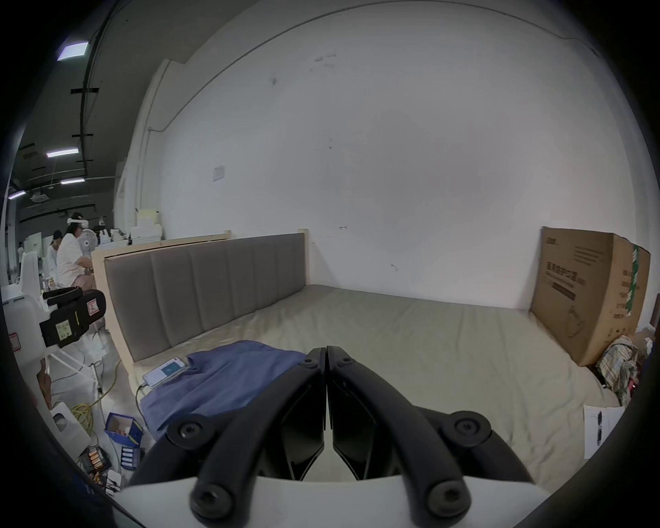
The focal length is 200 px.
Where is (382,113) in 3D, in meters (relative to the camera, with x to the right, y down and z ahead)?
(0.235, -0.676, 0.683)

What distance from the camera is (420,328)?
0.58 m

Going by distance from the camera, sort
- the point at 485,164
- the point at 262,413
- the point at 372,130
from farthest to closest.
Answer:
the point at 372,130
the point at 485,164
the point at 262,413

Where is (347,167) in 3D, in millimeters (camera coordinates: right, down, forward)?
(79, -441, 815)

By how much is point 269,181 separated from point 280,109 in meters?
0.45

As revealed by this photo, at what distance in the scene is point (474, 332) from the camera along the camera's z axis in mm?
502

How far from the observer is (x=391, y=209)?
77.3cm

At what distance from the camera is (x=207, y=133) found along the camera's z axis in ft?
3.87

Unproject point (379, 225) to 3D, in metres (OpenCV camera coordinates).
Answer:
(0.212, -0.168, 0.809)

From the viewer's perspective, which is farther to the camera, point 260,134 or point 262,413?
point 260,134

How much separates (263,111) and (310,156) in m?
0.53

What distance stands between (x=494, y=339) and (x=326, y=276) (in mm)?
783

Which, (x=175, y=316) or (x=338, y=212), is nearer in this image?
(x=175, y=316)

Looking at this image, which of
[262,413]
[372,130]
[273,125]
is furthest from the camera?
[273,125]

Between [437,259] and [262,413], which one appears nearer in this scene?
[262,413]

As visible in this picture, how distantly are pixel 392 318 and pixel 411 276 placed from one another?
9.13 inches

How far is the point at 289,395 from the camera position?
60 mm

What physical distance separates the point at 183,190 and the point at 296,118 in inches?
54.20

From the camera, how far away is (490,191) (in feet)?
1.85

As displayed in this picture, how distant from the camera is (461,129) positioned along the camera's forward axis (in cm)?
55.1

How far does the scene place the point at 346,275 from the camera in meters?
0.93

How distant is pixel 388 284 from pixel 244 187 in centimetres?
102.2

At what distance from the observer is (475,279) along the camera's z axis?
2.187 feet
